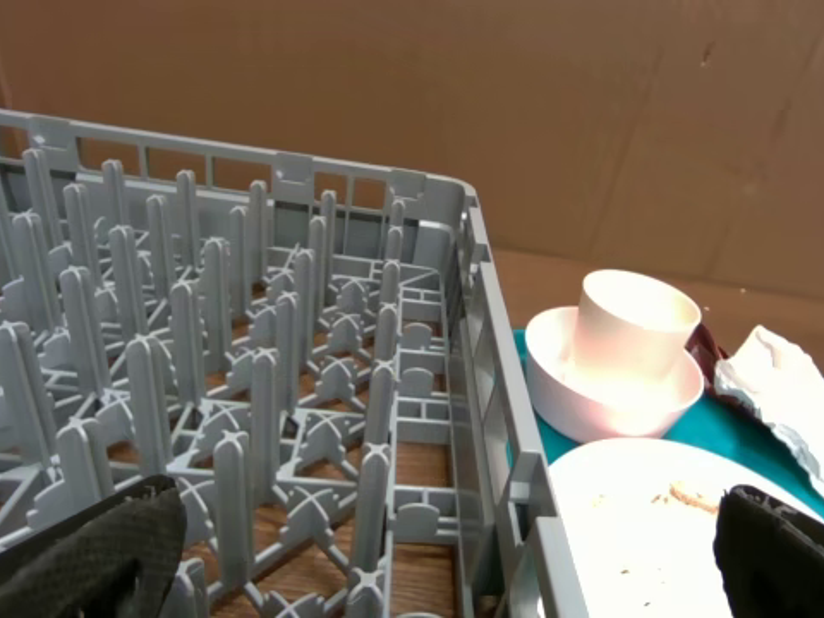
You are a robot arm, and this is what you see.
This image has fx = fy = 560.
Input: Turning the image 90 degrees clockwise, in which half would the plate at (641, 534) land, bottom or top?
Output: bottom
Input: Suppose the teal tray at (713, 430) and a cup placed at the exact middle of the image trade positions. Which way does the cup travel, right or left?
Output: right
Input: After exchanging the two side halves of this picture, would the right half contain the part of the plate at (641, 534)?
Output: no
